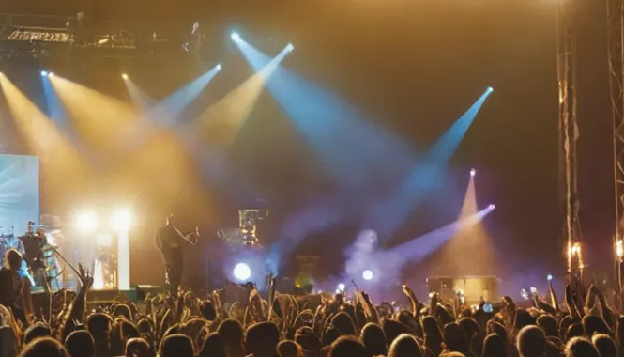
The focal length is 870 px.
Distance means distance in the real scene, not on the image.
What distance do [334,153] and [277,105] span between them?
1.99 metres

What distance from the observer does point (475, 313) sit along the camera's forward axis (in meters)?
8.56

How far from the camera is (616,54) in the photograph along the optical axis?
52.1 feet

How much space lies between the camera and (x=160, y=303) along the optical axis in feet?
50.8

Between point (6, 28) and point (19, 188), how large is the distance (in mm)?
3639

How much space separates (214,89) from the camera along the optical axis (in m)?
22.5

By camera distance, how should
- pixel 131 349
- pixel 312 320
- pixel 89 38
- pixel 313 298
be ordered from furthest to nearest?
pixel 89 38
pixel 313 298
pixel 312 320
pixel 131 349

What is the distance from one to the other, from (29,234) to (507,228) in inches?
505

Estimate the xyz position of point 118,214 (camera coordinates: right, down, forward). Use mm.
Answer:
(-4639, 866, 20624)

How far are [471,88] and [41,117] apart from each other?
35.2 ft

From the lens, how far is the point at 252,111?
22753 millimetres

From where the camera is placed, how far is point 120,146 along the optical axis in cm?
2172

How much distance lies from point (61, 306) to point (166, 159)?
1321 centimetres

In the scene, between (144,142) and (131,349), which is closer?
(131,349)

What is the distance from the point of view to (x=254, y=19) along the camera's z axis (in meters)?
20.4

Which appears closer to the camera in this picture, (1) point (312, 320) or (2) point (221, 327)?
(2) point (221, 327)

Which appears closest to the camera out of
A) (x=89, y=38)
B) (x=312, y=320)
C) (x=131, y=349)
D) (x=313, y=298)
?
(x=131, y=349)

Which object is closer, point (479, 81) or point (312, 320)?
point (312, 320)

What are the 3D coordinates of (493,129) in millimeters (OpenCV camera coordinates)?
(4581, -1253, 23235)

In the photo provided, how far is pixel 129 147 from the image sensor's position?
2178 cm

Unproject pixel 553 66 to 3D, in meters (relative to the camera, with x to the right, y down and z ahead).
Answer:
(5.63, -2.64, 21.64)

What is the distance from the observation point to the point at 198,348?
6.15 meters

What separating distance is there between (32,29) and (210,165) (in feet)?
19.1
